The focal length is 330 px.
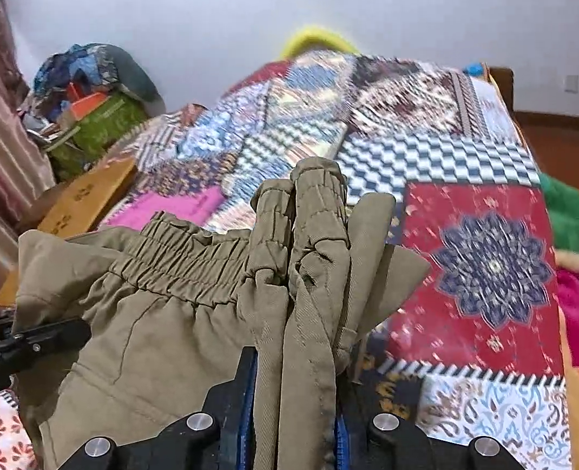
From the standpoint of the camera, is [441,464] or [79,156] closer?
[441,464]

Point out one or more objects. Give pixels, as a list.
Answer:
- pants (297, 298)
- waistband (178, 259)

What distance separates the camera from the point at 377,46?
51.17 inches

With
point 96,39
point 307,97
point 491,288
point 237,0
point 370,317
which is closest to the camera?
point 370,317

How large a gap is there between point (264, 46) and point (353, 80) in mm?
1022

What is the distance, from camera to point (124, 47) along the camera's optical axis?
57.52 inches

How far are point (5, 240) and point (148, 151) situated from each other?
3.463 feet

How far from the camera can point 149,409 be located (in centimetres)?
13.3

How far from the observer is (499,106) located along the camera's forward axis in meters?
0.431

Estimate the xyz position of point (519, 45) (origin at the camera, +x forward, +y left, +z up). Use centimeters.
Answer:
(106.7, -102.3, 90.5)

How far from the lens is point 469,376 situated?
8.15 inches

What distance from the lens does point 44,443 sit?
0.136 m

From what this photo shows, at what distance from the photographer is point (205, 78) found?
157.1 centimetres

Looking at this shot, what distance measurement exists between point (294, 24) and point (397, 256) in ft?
4.950

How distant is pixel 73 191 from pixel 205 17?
3.360ft

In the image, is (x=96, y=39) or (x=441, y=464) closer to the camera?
(x=441, y=464)

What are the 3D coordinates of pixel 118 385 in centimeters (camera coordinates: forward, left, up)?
(14.7, 9.1, -7.7)

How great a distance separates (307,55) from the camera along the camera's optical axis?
0.765 metres
